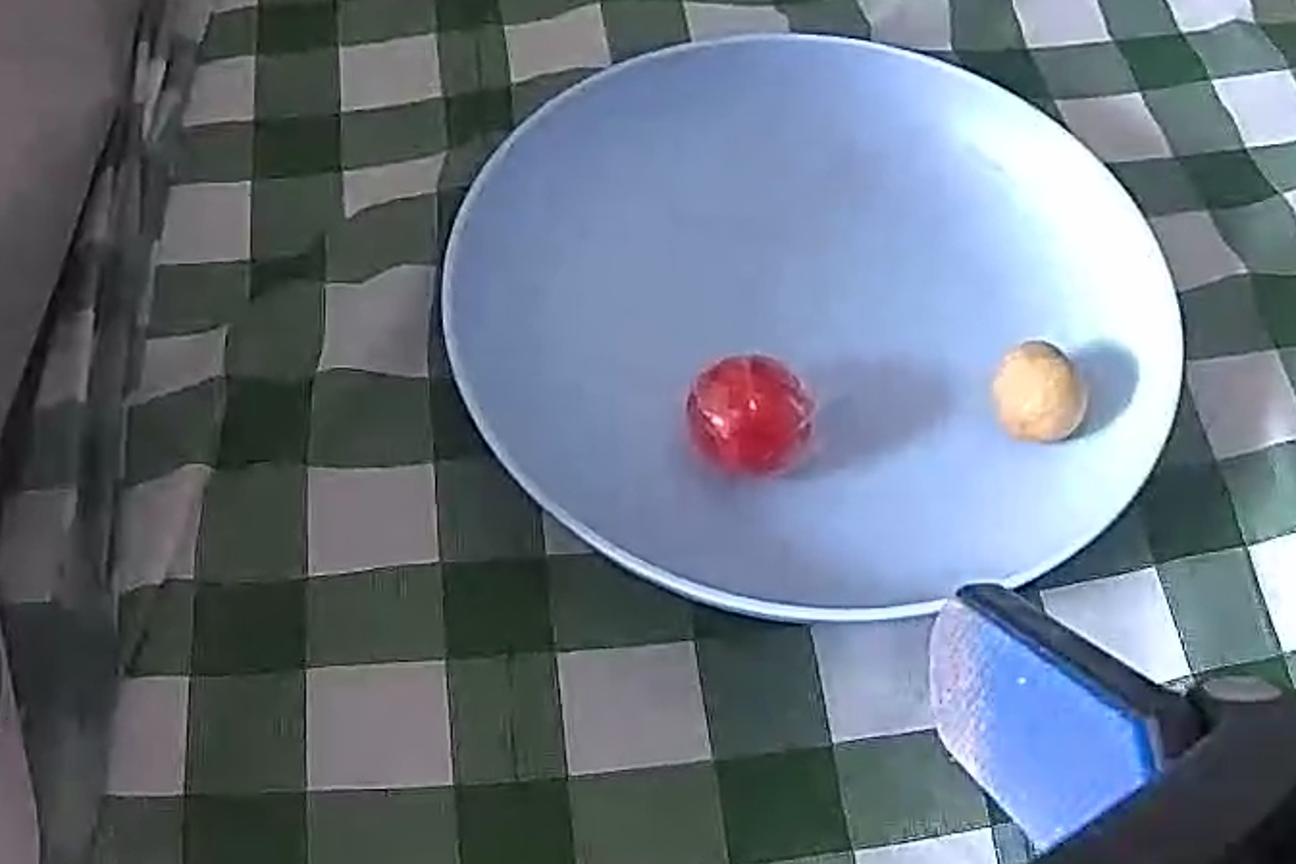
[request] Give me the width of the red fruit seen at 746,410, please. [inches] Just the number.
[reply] 1.2
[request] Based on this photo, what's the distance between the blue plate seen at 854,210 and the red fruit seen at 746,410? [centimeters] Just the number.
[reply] 9.7
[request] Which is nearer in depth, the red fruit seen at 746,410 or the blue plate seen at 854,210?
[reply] red fruit
